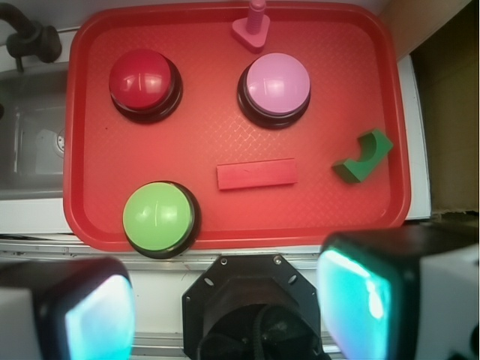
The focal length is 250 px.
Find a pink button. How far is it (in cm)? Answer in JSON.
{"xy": [276, 86], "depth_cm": 26.8}
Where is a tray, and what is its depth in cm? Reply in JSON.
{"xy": [82, 135], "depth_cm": 29.6}
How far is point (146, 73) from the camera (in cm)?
27.0
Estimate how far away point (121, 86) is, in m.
0.269
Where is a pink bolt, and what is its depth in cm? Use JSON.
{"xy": [253, 28], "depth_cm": 29.0}
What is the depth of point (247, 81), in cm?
27.0
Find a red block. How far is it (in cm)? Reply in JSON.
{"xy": [256, 174], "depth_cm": 28.5}
